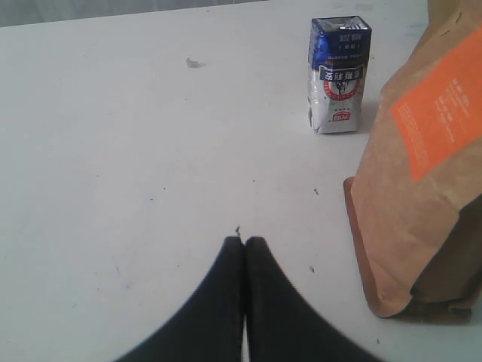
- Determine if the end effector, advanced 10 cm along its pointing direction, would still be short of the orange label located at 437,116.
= No
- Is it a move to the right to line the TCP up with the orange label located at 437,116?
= Yes
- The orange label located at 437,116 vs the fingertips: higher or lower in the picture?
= Higher
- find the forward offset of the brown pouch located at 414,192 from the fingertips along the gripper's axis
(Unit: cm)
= 7.3
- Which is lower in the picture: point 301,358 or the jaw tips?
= Point 301,358
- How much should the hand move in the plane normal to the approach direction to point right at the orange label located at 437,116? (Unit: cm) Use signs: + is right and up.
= (9.9, 2.8)
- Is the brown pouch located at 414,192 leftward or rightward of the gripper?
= right
